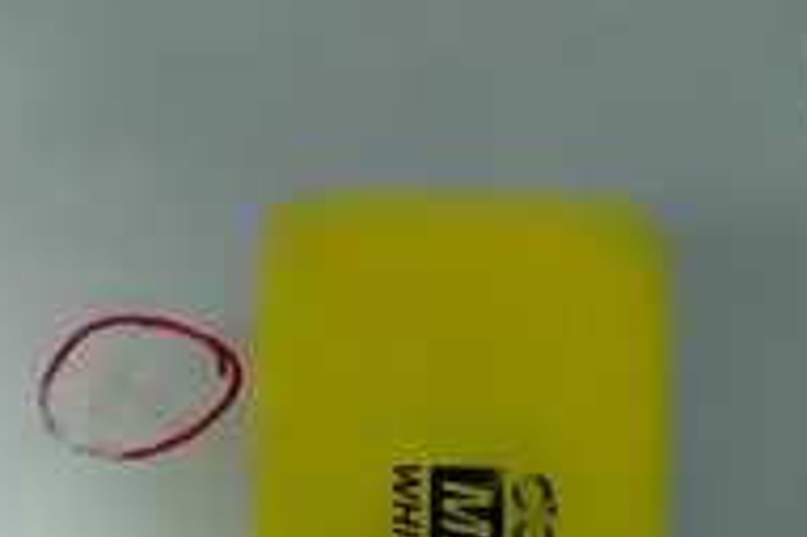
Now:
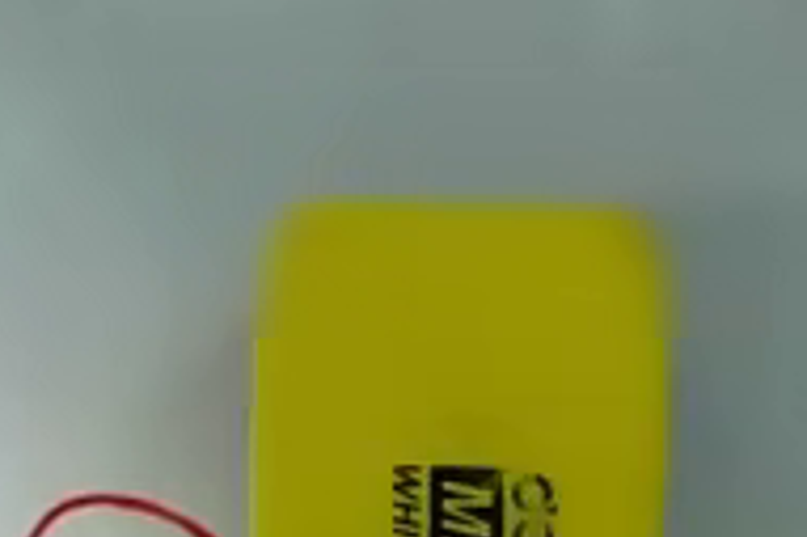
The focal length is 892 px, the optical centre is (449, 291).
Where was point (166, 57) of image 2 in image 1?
out of view
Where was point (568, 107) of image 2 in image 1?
[566, 4]
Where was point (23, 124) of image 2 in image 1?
[29, 22]
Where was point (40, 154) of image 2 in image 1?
[46, 50]
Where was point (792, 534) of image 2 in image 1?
[794, 419]
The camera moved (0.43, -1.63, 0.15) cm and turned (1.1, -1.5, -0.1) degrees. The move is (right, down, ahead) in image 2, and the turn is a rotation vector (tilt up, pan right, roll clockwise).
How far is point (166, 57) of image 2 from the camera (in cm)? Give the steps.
Same point in image 1: out of view, so can't triangulate
Estimated depth: about 15.0 cm
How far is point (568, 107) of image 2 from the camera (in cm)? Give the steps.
Same point in image 1: (566, 4)
Lens distortion: too large to triangulate
Estimated depth: about 15.0 cm
